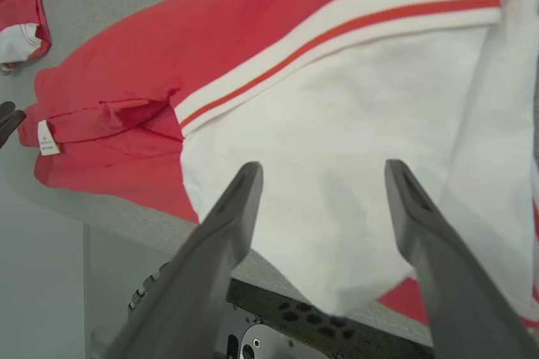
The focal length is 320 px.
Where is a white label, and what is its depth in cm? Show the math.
Pixel: (48, 149)
Edge pixels: (37, 123), (51, 154)
Apparent size = sqrt((51 - 37)^2 + (154 - 123)^2) = 34 px
Actual size: about 3.1 cm
Distance = focal length * actual size / apparent size = 320 * 3.1 / 34 = 29.2 cm
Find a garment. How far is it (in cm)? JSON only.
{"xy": [6, 39], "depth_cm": 33.5}
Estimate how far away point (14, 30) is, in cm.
33.2
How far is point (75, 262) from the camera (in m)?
0.877
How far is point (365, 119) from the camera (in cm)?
12.7
